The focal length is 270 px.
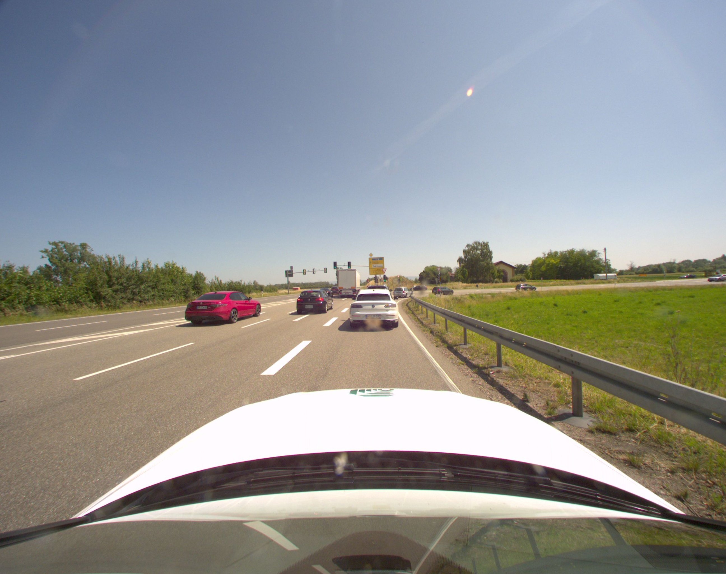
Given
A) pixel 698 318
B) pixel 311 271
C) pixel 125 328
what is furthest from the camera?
pixel 311 271

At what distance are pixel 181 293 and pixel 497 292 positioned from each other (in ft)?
162

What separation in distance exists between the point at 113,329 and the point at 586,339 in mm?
22848

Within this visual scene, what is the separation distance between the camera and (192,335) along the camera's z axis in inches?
362

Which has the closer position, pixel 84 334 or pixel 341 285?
pixel 84 334

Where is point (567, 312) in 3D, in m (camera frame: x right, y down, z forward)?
(17.41, 2.35, 23.72)

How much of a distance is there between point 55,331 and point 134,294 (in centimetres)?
1707

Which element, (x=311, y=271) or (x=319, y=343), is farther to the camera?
(x=311, y=271)

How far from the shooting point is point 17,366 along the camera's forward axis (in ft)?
18.8

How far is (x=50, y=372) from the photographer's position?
5278mm

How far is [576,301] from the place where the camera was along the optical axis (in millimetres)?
35450

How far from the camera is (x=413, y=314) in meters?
14.9

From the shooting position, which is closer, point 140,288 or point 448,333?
point 448,333

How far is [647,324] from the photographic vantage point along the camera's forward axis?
1823 cm

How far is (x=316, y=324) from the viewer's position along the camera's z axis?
435 inches

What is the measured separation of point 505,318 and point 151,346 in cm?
2415

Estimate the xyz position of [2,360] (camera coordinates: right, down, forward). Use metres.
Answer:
(-8.49, 1.71, 6.31)

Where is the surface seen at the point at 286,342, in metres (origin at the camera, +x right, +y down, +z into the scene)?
(-2.27, 1.57, 7.57)

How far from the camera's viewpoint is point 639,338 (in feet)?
49.0

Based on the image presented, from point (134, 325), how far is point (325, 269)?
2290 inches

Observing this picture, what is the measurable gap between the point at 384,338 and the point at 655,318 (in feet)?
79.6

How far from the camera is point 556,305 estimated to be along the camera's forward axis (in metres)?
31.7

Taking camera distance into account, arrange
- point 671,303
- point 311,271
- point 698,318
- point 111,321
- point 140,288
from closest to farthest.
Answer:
point 111,321, point 698,318, point 140,288, point 671,303, point 311,271
